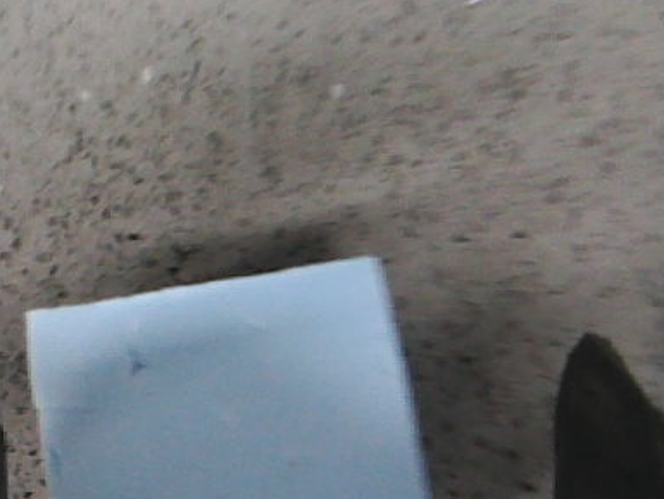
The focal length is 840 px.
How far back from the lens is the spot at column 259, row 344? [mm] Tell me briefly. Roughly 136 millimeters from the viewpoint.
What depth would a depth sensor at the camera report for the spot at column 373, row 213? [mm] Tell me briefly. Estimated at 200 millimeters.
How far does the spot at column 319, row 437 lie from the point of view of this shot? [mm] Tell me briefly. It's 134 millimeters away.
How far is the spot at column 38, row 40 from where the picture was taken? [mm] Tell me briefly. 203 millimeters or so.
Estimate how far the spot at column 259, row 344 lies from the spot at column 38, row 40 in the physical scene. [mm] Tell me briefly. roughly 111 millimeters
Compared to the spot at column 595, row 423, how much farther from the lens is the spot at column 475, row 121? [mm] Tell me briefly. It's 105 millimeters deeper.
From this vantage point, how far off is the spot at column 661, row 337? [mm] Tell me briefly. The camera is 198 millimeters from the spot at column 661, row 337.
